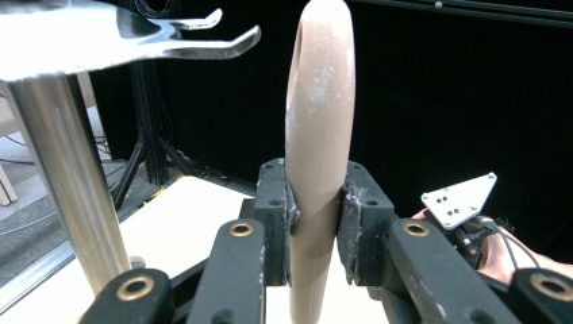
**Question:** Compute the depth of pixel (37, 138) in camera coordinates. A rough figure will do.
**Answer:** 9 centimetres.

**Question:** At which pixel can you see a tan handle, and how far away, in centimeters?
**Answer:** (318, 135), 8 centimetres

